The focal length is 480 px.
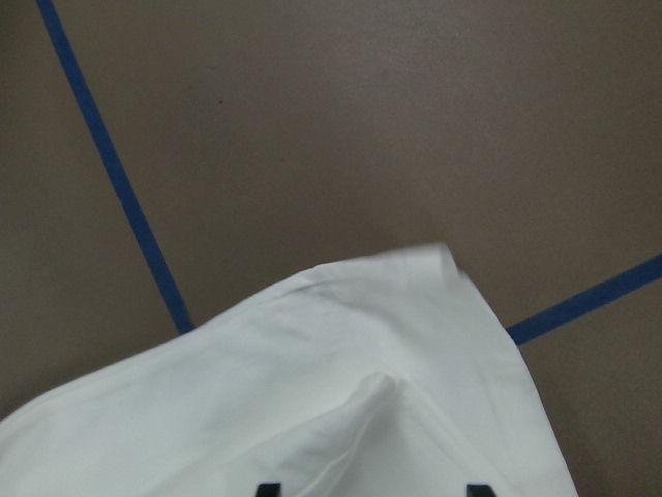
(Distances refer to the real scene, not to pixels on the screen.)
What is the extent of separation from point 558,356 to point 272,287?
0.145 m

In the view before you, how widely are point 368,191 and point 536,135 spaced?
3.49 inches

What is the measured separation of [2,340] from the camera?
277mm

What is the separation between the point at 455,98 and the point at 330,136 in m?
0.068

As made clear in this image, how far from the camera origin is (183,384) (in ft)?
0.826

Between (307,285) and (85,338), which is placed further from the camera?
(85,338)

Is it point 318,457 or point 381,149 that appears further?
point 381,149

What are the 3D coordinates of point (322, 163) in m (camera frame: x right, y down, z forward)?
(-0.005, -0.045, 0.258)

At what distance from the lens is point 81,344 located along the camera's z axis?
269 mm

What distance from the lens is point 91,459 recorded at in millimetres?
257

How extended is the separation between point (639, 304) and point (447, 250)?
0.305 feet

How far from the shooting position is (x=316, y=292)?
0.246 m

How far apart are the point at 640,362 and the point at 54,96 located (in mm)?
351

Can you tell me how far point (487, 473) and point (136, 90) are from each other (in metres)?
0.279

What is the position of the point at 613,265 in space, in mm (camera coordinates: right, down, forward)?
(136, 9, 230)

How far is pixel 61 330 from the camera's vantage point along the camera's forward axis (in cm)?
27.2

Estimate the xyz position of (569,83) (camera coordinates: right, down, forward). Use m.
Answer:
(0.120, -0.083, 0.241)

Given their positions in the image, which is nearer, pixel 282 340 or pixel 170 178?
pixel 282 340

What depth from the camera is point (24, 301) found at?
277 mm

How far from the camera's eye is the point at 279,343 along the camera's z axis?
0.244m

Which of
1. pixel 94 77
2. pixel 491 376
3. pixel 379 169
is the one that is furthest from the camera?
pixel 94 77

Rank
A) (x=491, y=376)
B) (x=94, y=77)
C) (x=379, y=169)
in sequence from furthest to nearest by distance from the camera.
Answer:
(x=94, y=77)
(x=379, y=169)
(x=491, y=376)

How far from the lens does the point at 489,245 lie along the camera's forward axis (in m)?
0.239
